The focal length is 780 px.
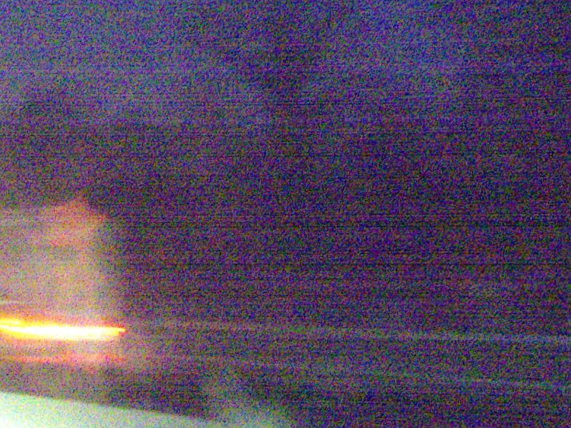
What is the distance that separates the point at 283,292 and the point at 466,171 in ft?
34.7

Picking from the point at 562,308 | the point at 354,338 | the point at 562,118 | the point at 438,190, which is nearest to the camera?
the point at 354,338

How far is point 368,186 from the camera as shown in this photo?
2113 inches

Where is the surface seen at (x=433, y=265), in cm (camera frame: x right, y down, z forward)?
(658, 235, 3771)

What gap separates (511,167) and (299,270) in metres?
12.3

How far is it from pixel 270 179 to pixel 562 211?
1579 cm

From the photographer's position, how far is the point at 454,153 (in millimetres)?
41045

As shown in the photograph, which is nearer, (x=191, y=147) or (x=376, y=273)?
(x=376, y=273)

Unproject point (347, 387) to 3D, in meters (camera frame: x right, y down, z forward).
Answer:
(0.35, 0.99, 4.68)

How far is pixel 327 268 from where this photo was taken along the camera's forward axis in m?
41.0

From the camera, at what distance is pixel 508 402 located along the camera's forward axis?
4.19 m

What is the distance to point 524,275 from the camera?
36.4 m

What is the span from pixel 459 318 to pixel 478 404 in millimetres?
30703

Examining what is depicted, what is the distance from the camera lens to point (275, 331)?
109 ft

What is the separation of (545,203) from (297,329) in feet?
34.7

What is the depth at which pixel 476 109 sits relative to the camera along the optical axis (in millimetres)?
40844

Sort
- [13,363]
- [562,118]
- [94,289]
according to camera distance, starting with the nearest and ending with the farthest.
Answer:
1. [13,363]
2. [94,289]
3. [562,118]

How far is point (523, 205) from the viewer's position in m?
39.6

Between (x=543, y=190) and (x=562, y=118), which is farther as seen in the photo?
(x=562, y=118)

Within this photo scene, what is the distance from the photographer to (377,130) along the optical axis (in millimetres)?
54045

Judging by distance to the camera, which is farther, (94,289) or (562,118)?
(562,118)

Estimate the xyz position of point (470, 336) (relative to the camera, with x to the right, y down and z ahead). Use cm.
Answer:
(641, 431, 2941)

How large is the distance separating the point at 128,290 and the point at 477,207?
909 inches
